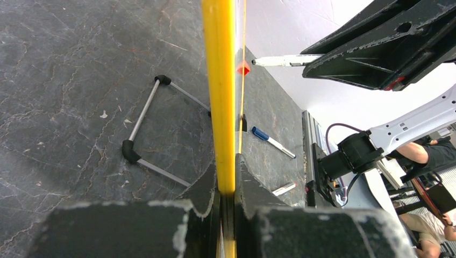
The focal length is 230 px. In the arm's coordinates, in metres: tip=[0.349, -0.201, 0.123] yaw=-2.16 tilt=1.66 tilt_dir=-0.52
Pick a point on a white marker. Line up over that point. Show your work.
White marker: pixel (292, 60)
Where the gripper would land: (146, 221)
Error right in the image ≈ 0.030 m
Error up in the image ≈ 0.095 m
Image right, in the arm's axes = (cos(yaw), sin(yaw)) = (cos(-2.16), sin(-2.16)) = (-0.556, -0.831)
Image up, in the arm's axes = (-sin(yaw), cos(yaw)) = (0.831, -0.556)
Move = error right × image right + error up × image up = 0.030 × (-0.556, -0.831) + 0.095 × (0.831, -0.556) = (0.062, -0.078) m
Goal = tip + move = (0.349, -0.201) + (0.062, -0.078) = (0.411, -0.279) m
Distance to move = √(0.062² + (-0.078)²) = 0.100 m
Lined up already (within 0.02 m)? 0.100 ≥ 0.02, so no
